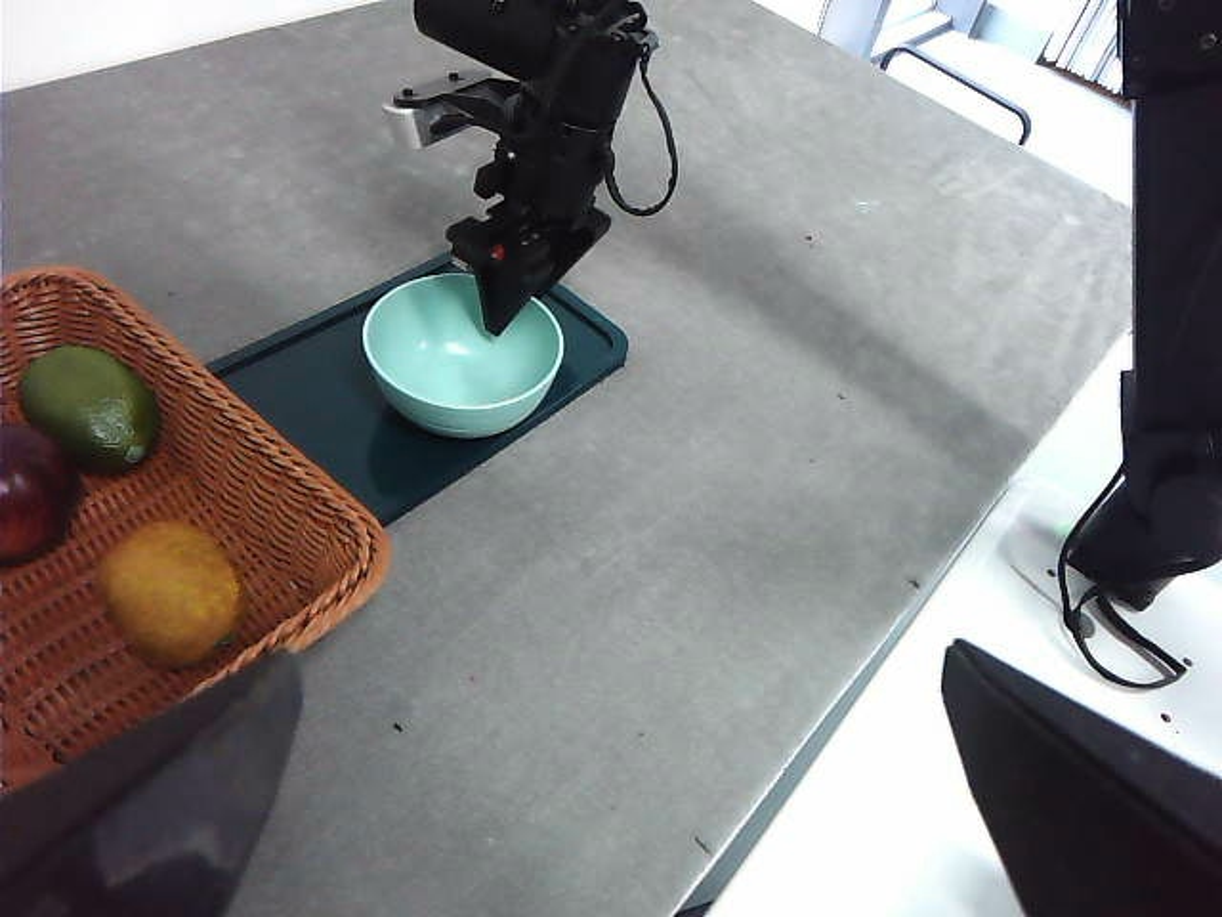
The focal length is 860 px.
Tell me the actual length of the green fruit at (88, 405). 3.0 inches
Measure the straight-line distance from the green fruit at (88, 405) to the brownish-orange oval fruit at (168, 595). 4.8 inches
Width across the green fruit at (88, 405), please. 1.9 inches
